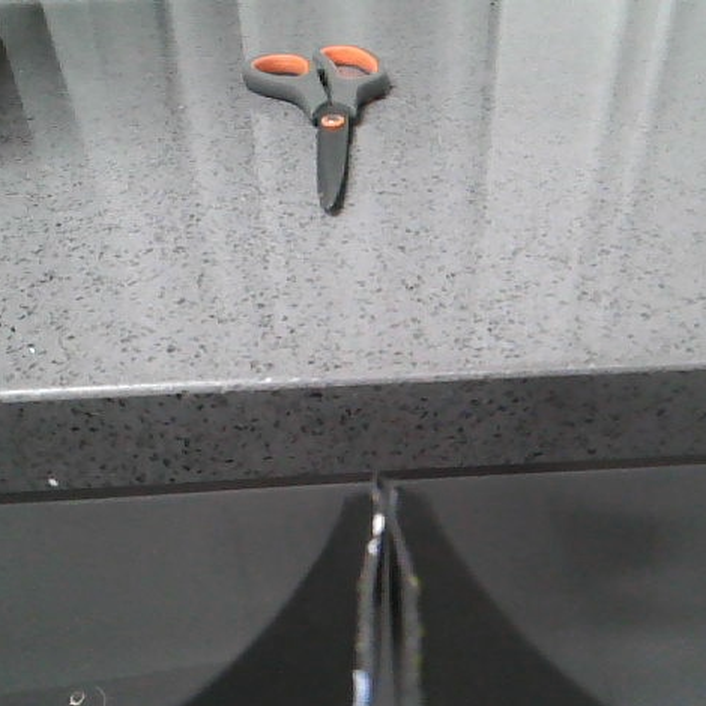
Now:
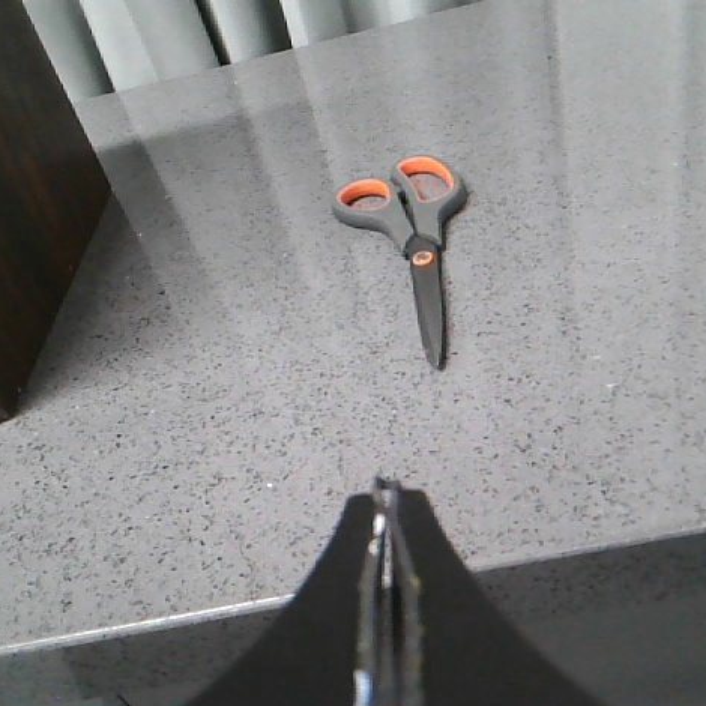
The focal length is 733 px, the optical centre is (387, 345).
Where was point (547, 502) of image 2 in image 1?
[427, 332]
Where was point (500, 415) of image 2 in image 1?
[391, 258]
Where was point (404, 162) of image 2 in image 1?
[329, 49]
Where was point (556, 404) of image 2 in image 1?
[452, 256]
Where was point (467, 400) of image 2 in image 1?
[357, 242]
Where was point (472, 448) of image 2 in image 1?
[354, 281]
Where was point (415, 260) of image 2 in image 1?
[324, 121]
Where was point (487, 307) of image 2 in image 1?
[394, 173]
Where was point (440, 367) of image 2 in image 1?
[333, 213]
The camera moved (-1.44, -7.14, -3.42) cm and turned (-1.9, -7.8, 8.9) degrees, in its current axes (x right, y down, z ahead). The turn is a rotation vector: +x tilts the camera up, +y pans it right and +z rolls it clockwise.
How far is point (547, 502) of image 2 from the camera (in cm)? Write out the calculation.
In image 1: (427, 332)
Lens distortion: small
Without the rotation = (427, 332) rotated by (1.9, 7.8, -8.9) degrees = (524, 293)
Shift in y = 293 - 502 = -209 px
Pixels from centre = 293 - 345 = -52 px
Depth = (focal length · move down - pixels from centre · move ahead) / shift = (733 · (-7.14) - (-52) · (-3.42)) / (-209) = (-5233.62 - 177.84) / (-209) = -5411.46 / (-209) = 25.9 cm
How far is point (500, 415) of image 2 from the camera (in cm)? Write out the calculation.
In image 1: (391, 258)
Lens distortion: small
Without the rotation = (391, 258) rotated by (1.9, 7.8, -8.9) degrees = (476, 225)
Shift in y = 225 - 415 = -190 px
Pixels from centre = 225 - 345 = -120 px
Depth = (focal length · move down - pixels from centre · move ahead) / shift = (733 · (-7.14) - (-120) · (-3.42)) / (-190) = (-5233.62 - 410.4) / (-190) = -5644.02 / (-190) = 29.7 cm
